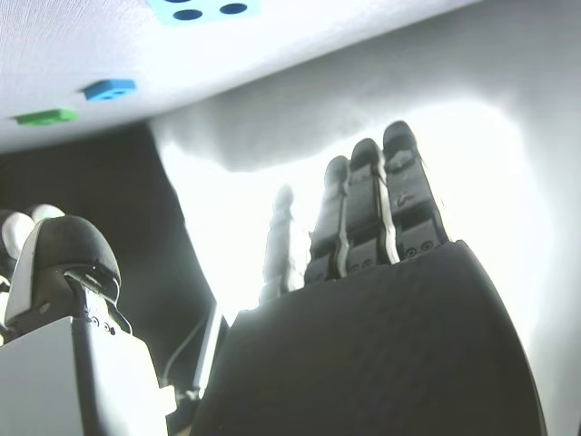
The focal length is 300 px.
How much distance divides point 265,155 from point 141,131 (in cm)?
29.2

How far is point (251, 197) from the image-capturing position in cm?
48.7

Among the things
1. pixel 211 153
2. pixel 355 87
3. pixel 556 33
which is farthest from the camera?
pixel 211 153

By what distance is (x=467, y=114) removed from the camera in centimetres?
27.8

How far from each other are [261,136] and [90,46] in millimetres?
275

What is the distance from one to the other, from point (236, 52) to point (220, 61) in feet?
0.08

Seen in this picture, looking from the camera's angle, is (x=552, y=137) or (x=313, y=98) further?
(x=313, y=98)

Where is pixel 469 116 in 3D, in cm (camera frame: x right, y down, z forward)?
(14.8, -10.7, 27.8)

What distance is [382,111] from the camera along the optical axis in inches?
12.55

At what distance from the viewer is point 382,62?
0.29m

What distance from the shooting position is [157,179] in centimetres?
59.3

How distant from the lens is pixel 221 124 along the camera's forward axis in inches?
17.65

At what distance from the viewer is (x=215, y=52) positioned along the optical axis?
0.21m

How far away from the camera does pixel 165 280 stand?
0.70 m

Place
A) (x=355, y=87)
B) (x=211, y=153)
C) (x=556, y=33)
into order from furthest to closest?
(x=211, y=153), (x=355, y=87), (x=556, y=33)

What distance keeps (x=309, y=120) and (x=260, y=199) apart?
0.523ft

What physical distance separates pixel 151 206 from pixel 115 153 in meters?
0.13

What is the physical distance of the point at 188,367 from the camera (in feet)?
1.87

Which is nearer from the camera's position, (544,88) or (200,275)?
(544,88)

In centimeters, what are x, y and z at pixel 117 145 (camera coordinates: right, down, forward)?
(-40.1, -17.9, 61.8)

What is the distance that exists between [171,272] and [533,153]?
688 millimetres

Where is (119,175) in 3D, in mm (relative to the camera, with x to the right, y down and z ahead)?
(-418, -123, 651)

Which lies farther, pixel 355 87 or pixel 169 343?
pixel 169 343
